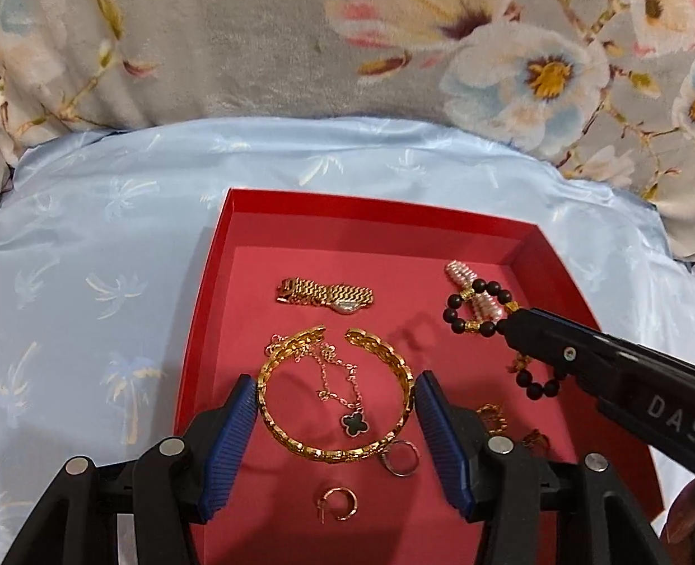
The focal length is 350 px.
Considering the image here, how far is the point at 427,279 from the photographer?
0.828 ft

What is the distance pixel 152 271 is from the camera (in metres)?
0.209

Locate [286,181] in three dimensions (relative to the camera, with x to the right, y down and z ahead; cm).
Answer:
(-5.1, -8.6, 28.0)

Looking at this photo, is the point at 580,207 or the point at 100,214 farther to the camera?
the point at 580,207

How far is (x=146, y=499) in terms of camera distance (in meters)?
0.052

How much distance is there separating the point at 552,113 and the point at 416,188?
24.3 centimetres

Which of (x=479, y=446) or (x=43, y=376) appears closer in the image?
(x=479, y=446)

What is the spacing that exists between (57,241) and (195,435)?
0.772 feet

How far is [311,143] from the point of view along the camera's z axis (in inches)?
12.69

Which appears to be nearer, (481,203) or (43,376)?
(43,376)

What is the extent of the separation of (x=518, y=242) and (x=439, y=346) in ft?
0.407

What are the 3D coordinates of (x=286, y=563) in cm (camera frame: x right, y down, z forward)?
(-2.6, 12.4, 11.3)

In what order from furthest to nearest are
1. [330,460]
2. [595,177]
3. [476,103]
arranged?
[595,177]
[476,103]
[330,460]

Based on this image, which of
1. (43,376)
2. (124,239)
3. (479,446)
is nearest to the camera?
(479,446)

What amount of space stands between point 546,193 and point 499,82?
14.0 centimetres

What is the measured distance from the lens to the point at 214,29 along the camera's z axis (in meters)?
0.248

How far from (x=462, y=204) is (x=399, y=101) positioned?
0.146 metres

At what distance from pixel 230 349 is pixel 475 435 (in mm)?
143

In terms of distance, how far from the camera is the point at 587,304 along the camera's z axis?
0.641 ft

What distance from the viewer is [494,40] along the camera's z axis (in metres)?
0.271

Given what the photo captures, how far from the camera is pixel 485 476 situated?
6.8cm

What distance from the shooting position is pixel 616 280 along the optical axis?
289 mm

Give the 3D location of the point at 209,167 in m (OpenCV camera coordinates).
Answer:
(-0.119, -0.100, 0.269)
